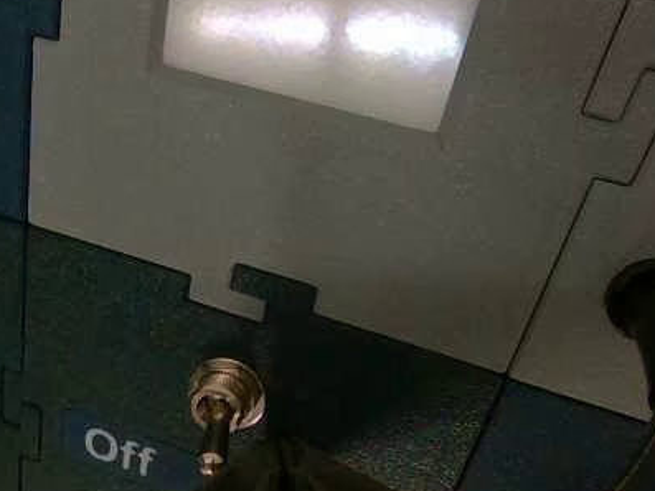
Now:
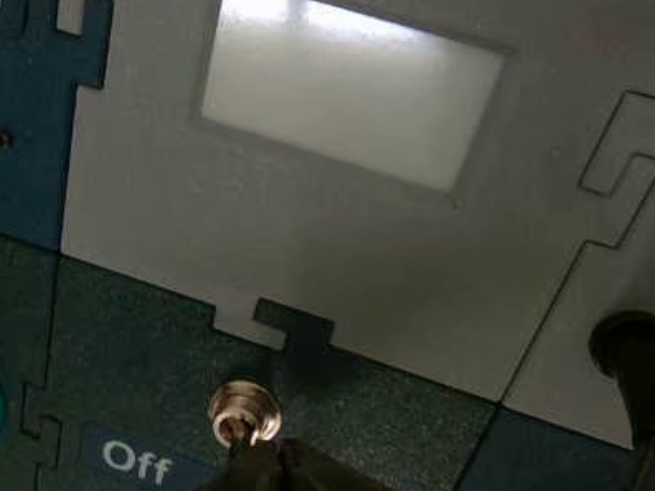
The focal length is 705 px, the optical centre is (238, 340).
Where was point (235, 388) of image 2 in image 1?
[214, 365]
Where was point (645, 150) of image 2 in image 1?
out of view
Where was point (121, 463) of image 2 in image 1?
[104, 453]
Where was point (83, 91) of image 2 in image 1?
[39, 43]
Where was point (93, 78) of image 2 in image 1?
[48, 28]
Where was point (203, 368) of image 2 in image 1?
[181, 345]
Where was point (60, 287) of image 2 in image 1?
[30, 261]
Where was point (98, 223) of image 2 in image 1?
[63, 188]
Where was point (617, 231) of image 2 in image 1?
[631, 164]
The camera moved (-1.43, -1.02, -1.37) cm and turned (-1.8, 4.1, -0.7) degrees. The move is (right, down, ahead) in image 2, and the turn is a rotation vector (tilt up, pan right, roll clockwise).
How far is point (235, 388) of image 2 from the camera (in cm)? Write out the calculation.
Match in image 1: (214, 365)
Lens distortion: small
With the camera's turn undone = (214, 365) rotated by (1.8, -4.1, 0.7) degrees = (163, 342)
Parallax in x = 163 - 235 = -72 px
Pixels from centre = 163 - 238 = -75 px
Depth = (focal length * move right - pixels from centre * move ahead) / parallax = (705 * (-1.43) - (-75) * (-1.37)) / (-72) = (-1008.15 - 102.75) / (-72) = -1110.9 / (-72) = 15.4 cm
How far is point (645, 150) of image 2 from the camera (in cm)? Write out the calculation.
Match in image 1: out of view, so can't triangulate
Estimated depth: about 11.6 cm
